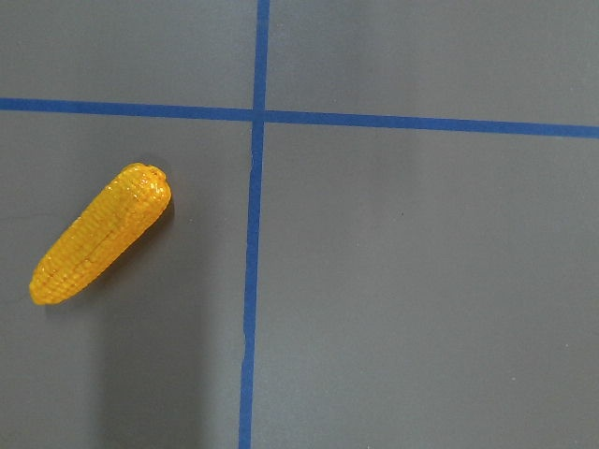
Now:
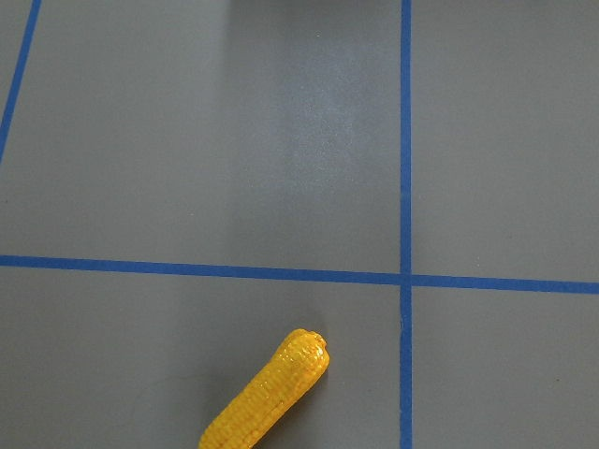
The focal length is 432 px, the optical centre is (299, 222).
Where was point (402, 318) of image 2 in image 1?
[253, 155]
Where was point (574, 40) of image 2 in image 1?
out of view
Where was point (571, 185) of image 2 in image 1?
[440, 16]
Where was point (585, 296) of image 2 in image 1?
[439, 134]
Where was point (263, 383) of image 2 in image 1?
[92, 215]
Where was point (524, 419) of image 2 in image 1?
[367, 251]
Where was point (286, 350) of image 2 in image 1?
[117, 181]
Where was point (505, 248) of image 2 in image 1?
[365, 83]
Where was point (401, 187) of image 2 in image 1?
[258, 14]
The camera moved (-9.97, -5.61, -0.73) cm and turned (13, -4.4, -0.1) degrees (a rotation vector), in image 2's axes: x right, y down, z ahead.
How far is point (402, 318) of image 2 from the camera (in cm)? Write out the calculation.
In image 1: (253, 155)
Lens distortion: small
Corrected for the turn = (253, 155) rotated by (-13, 4.4, 0.1) degrees = (287, 254)
Shift in x = 287 - 402 = -115 px
Pixels from centre = 287 - 299 = -12 px
Depth = (focal length * move right - pixels from centre * move ahead) / shift = (432 * (-9.97) - (-12) * (-0.73)) / (-115) = (-4307.04 - 8.76) / (-115) = -4315.8 / (-115) = 37.5 cm
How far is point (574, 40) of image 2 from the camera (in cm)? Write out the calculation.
In image 1: out of view, so can't triangulate
Estimated depth ≈ 43.2 cm
